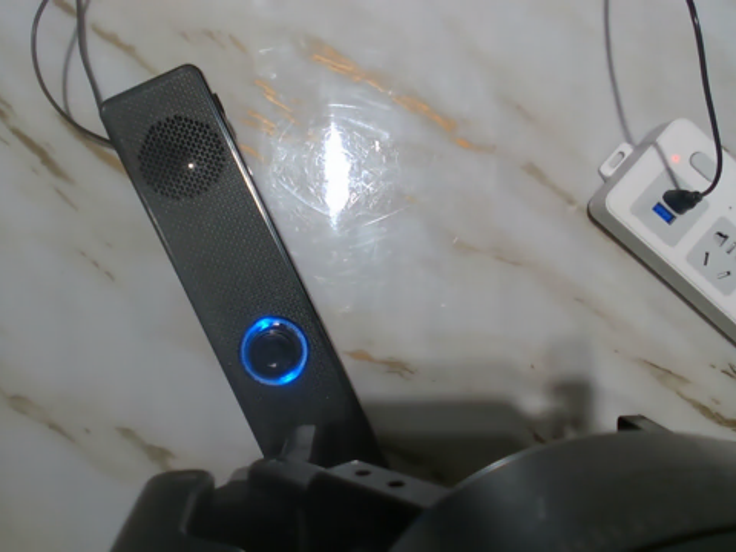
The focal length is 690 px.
The range from the camera to point (19, 290) is 422 millimetres.
The 3D distance between point (482, 336) and point (92, 75) comes to 288 millimetres.
The estimated depth of point (594, 391) from the camera is 432 millimetres.
A straight line from point (634, 287) to point (62, 313) would be 352 millimetres long.
